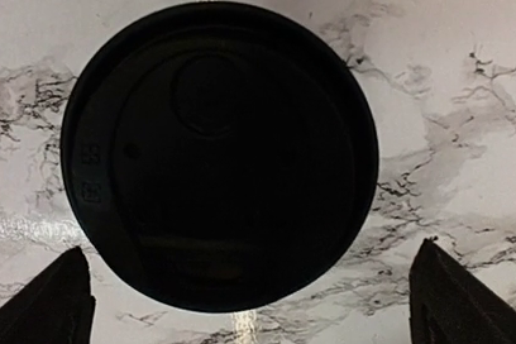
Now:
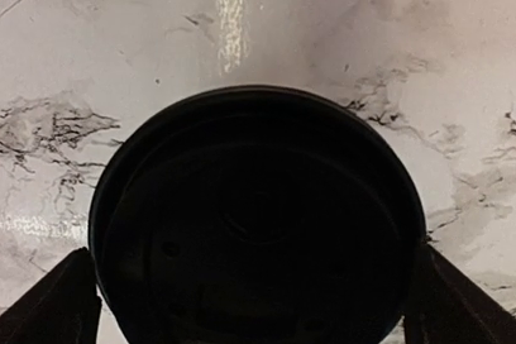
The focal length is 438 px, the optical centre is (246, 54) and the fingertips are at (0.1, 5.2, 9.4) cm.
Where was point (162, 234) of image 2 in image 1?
[123, 138]
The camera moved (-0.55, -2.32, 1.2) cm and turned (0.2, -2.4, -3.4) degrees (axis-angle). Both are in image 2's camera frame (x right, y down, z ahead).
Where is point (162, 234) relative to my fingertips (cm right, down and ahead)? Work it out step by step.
Same point in image 1: (123, 138)
Lens distortion: too large to triangulate
Depth by eye ~ 9.4 cm
Right of the camera ~ -1.9 cm
Down from the camera ~ 4.2 cm
Offset = (right, down, depth) - fingertips = (-1.9, 4.2, 9.4) - (0.1, 5.2, 9.4) = (-2.0, -1.0, 0.0) cm
Would closing now pinch that exact spot? maybe
